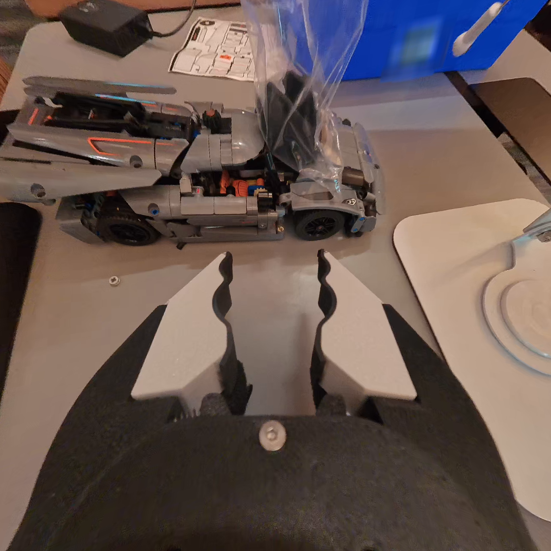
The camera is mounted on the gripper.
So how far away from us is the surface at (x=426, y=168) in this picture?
10.0 inches
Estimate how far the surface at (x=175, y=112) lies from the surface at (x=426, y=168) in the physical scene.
10.0 inches
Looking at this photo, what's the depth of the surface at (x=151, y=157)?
6.4 inches
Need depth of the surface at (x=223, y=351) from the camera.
2.8 inches
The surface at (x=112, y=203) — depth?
7.2 inches
